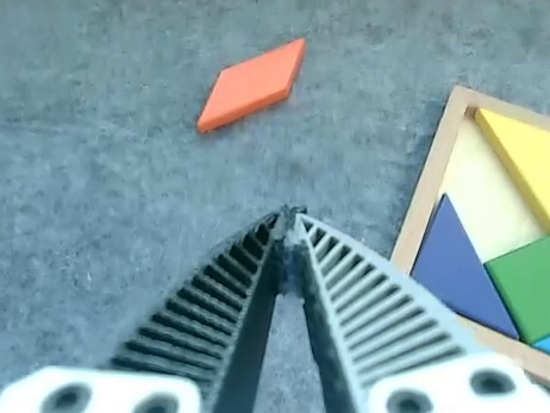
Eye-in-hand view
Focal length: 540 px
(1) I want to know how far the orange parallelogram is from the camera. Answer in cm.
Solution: 27.1
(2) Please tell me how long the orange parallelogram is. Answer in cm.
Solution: 5.7
